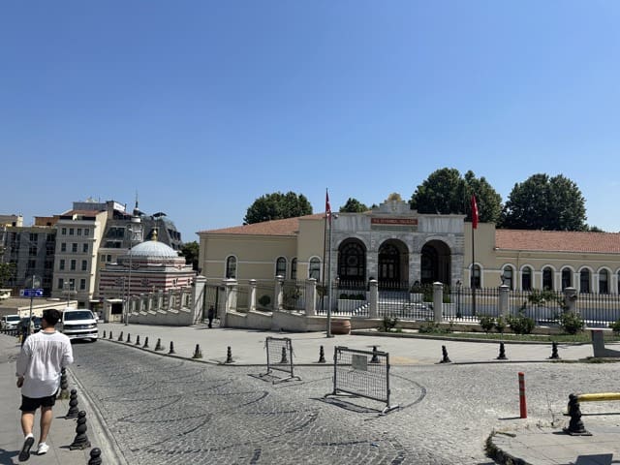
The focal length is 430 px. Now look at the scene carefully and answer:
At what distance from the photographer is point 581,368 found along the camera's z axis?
11781 millimetres

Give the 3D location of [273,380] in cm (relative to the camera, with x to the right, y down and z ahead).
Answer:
(-91, 372, 1074)

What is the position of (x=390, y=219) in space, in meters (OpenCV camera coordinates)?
(6.56, -1.06, 34.59)

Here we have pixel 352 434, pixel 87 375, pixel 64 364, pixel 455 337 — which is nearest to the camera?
pixel 64 364

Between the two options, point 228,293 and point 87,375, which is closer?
point 87,375

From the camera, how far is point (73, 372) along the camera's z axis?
12.7m

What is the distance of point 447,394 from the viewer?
29.9ft

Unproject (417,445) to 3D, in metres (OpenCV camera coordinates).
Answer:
(1.56, 3.09, 6.20)

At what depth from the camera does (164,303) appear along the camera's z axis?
35.2 metres

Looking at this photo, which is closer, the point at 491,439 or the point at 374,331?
the point at 491,439

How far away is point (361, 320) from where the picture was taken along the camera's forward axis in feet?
71.2

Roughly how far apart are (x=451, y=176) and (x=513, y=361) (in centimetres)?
4605

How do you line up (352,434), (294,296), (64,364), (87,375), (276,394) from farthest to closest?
(294,296) → (87,375) → (276,394) → (352,434) → (64,364)

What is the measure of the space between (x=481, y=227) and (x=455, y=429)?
3068 centimetres

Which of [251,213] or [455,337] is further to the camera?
[251,213]

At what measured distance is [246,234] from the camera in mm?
38719

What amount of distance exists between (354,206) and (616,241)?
3248 centimetres

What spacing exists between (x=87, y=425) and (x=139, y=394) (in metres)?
2.52

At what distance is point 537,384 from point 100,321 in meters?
39.5

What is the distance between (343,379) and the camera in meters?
10.5

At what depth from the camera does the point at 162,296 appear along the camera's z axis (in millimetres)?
35062

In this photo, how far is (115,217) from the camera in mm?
69312

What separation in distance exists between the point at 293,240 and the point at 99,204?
51345 millimetres
